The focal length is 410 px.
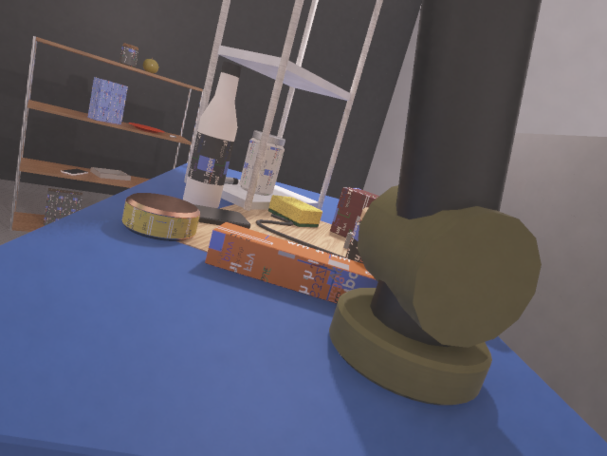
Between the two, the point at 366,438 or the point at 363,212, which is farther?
the point at 363,212

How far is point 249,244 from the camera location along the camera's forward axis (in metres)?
0.432

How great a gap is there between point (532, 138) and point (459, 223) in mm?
848

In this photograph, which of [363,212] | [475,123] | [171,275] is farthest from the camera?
[363,212]

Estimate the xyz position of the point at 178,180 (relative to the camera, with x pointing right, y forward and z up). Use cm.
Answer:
(-25.1, 83.5, 9.7)

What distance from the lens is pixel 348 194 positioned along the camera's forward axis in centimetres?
73.6

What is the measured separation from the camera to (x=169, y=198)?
0.526 meters

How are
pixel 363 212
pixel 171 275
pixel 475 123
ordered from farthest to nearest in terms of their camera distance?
1. pixel 363 212
2. pixel 171 275
3. pixel 475 123

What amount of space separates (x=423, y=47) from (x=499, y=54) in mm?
53

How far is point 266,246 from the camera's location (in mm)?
430

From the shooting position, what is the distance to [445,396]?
0.969ft

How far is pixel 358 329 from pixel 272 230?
341mm

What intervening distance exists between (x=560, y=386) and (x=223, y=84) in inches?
30.52

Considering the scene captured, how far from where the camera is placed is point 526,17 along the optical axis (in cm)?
25.8

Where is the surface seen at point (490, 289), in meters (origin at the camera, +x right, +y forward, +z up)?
(0.137, 0.291, -0.045)

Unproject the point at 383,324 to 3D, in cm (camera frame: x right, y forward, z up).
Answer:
(6.6, 33.0, -7.9)

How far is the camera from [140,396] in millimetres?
233

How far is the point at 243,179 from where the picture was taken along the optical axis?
0.831 m

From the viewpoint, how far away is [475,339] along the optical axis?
0.990ft

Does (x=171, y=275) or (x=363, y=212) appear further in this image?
(x=363, y=212)

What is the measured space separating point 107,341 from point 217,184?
431 mm

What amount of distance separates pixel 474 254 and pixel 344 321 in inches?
4.54
